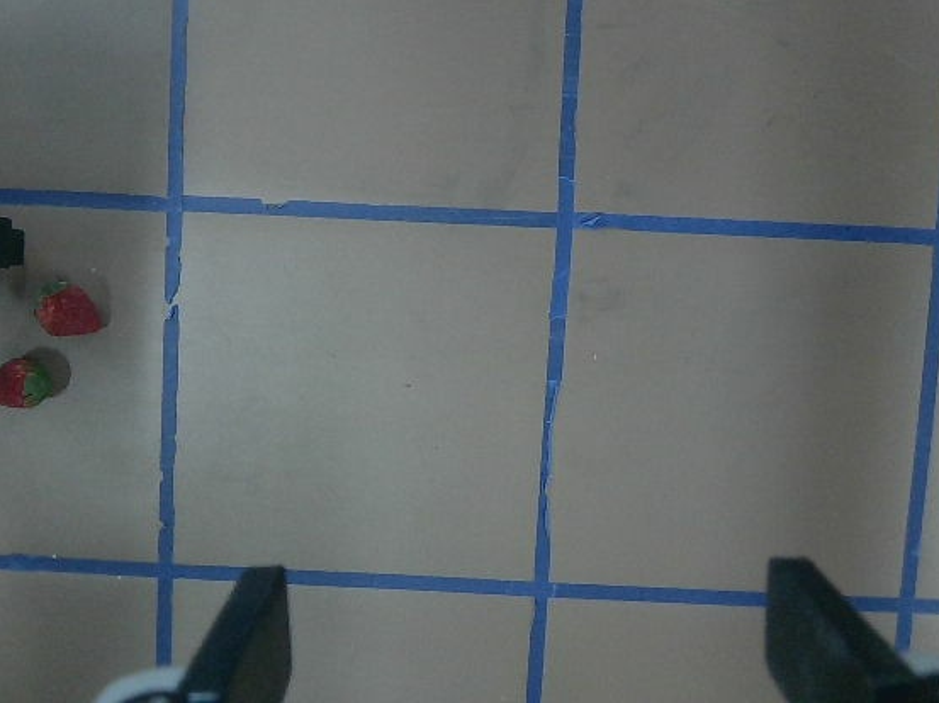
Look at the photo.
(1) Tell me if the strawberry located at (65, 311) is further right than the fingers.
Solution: no
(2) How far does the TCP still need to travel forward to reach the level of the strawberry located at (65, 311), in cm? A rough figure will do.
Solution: 31 cm
